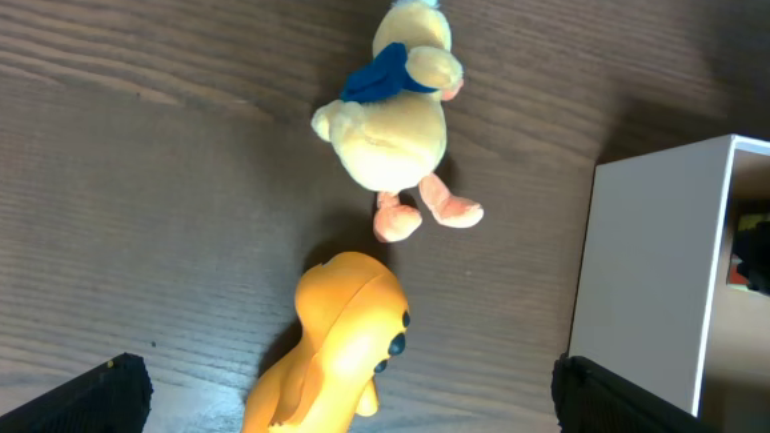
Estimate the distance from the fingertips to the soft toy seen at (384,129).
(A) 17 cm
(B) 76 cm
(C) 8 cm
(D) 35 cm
A
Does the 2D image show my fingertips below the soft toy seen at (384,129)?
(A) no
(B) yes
B
